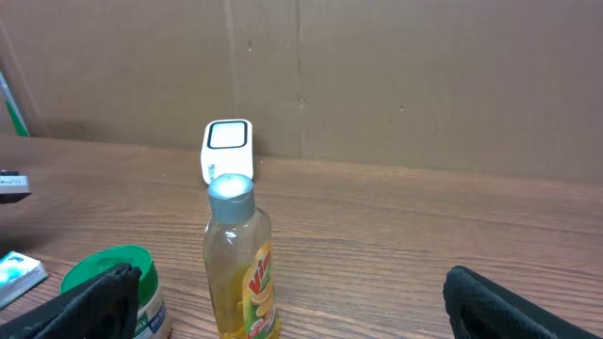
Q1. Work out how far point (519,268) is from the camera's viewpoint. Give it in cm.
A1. 35.1 centimeters

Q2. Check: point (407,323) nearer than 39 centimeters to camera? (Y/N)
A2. Y

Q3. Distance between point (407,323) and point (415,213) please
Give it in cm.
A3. 20.1 centimeters

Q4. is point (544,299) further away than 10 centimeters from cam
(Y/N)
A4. Y

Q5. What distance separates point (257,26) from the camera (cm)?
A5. 57.5 centimeters

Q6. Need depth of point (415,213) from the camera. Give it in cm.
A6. 46.1 centimeters

